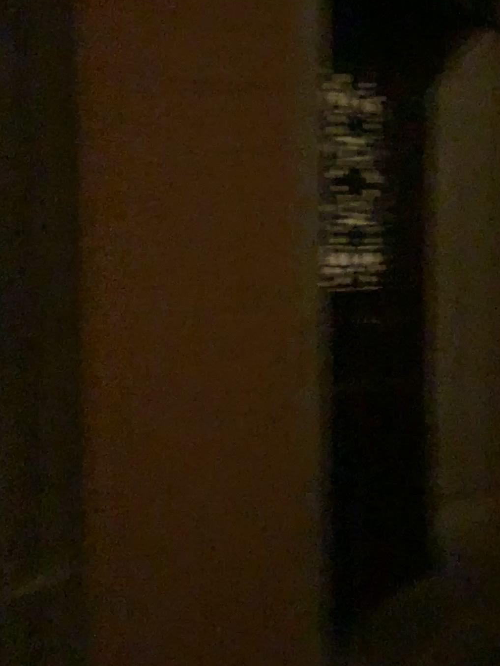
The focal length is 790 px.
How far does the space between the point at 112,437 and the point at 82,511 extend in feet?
0.45

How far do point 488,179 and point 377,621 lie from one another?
1.56m

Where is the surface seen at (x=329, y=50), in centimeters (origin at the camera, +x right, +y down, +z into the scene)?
(21, -73, 198)

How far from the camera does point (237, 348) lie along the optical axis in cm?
171

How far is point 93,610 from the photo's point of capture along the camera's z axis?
4.68ft

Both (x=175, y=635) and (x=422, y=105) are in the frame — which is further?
(x=422, y=105)

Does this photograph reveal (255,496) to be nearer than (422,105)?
Yes

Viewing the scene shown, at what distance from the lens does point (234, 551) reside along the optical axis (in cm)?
175

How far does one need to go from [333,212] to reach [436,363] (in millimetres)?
1075

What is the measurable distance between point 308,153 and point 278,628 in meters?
1.13

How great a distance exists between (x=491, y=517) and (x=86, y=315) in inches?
82.5

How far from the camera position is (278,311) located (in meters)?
1.82

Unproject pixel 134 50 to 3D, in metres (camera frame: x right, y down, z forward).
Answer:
(-0.21, -0.52, 1.43)

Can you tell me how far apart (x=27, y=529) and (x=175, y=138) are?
2.53 feet

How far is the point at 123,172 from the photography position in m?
1.43

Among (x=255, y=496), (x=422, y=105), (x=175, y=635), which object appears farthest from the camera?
(x=422, y=105)

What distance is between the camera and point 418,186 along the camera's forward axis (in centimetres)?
273

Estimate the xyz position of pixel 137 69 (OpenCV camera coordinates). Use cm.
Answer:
(-21, -49, 144)

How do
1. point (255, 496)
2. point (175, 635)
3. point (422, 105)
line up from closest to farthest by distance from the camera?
point (175, 635), point (255, 496), point (422, 105)

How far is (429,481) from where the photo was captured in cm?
289

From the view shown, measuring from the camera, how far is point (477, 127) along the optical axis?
9.17ft

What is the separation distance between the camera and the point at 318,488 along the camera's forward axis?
1.99 metres
